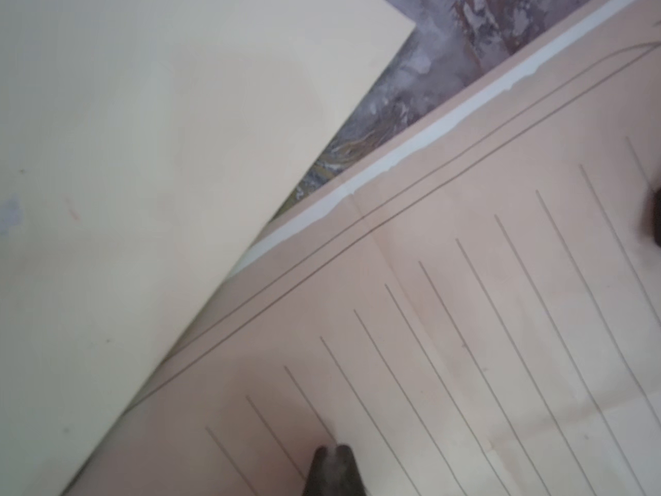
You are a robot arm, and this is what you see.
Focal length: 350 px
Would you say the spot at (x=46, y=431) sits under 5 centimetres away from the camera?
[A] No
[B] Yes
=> A
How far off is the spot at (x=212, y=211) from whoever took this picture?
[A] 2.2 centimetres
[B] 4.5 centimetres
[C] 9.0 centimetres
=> C
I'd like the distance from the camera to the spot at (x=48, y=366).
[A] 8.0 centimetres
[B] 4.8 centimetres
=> A
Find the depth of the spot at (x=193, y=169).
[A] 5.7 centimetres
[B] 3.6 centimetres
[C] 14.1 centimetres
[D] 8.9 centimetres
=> D
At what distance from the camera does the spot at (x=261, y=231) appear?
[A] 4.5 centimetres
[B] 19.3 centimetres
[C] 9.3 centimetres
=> C
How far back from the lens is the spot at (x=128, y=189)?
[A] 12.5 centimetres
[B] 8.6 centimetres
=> B
